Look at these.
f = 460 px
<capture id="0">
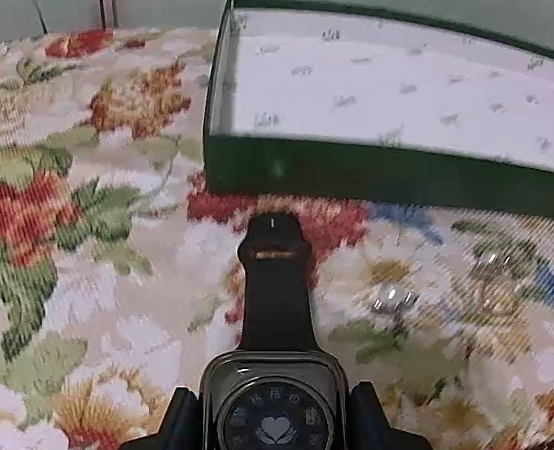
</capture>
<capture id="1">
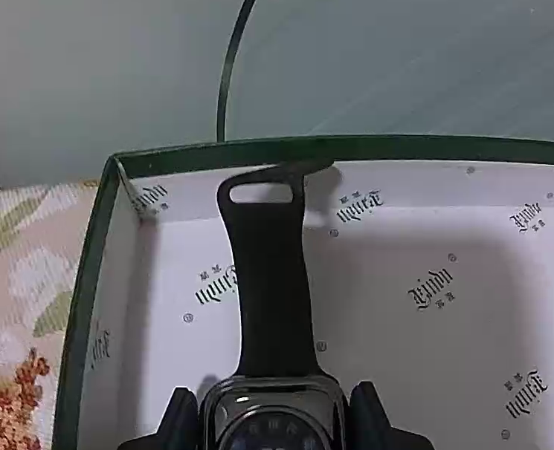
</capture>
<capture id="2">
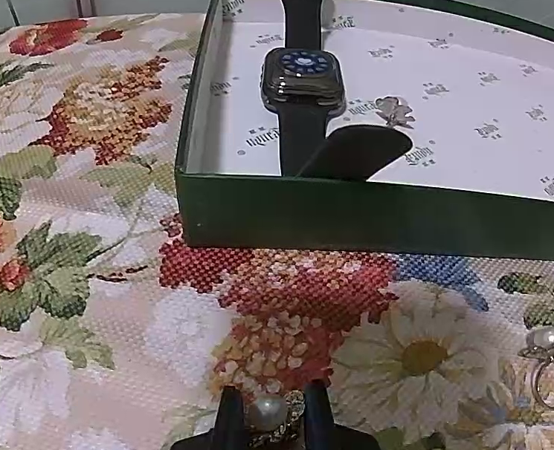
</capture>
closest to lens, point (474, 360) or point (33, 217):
point (474, 360)
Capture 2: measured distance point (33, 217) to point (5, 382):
0.072 m
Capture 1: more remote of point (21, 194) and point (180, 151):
point (21, 194)
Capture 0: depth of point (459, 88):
0.328 m
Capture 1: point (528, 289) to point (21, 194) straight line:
0.217 m
